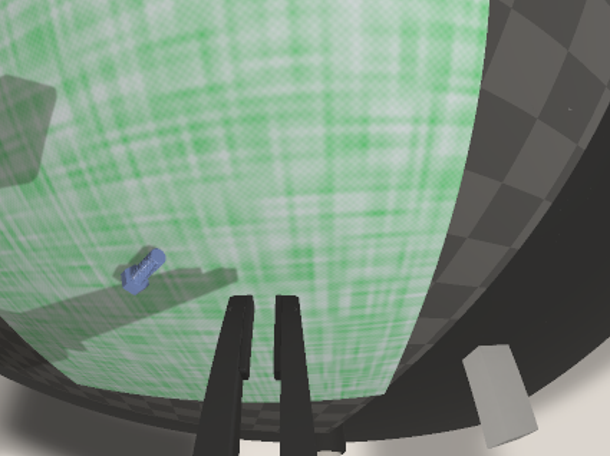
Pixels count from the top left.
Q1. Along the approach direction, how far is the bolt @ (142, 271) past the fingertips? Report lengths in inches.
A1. 0.6 inches

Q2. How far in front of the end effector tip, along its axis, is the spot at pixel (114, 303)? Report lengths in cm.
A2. 2.7 centimetres

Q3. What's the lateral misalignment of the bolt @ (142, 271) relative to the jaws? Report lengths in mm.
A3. 57 millimetres left

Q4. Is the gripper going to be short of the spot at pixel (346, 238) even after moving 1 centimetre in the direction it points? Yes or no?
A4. yes

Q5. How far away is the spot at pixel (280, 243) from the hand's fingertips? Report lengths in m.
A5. 0.027 metres

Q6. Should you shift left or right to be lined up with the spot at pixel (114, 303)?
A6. left

